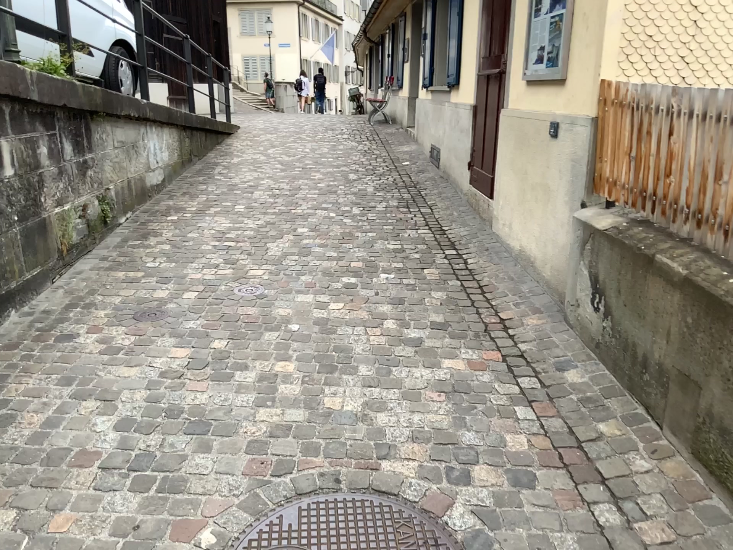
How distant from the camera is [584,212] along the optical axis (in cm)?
298

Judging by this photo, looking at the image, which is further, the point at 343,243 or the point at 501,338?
the point at 343,243

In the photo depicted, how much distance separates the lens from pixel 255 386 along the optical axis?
8.80ft

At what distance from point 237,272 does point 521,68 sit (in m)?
2.36

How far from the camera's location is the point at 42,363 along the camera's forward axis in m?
2.82

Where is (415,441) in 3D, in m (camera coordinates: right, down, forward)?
(0.21, 0.64, 2.35)

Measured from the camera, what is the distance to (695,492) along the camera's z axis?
6.71ft

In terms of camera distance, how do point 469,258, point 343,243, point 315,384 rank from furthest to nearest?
point 343,243
point 469,258
point 315,384

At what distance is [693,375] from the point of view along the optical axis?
82.1 inches

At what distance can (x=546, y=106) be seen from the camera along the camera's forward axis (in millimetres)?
3660

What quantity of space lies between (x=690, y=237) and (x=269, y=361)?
6.14 ft

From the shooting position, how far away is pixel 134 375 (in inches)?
108

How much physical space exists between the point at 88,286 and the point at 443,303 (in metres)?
2.18

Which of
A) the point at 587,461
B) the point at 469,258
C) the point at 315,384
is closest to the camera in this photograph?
the point at 587,461

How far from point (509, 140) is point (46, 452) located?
3.51m

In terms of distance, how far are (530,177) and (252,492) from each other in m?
2.73

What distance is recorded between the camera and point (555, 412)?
8.34 ft

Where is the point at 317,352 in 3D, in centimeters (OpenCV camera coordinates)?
(-21, 38, 302)

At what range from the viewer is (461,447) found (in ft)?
7.61

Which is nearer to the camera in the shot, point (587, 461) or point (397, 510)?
point (397, 510)

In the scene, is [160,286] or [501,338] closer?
[501,338]

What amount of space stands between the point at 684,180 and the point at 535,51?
196cm

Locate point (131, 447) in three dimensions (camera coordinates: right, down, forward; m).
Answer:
(-0.84, 0.63, 2.25)
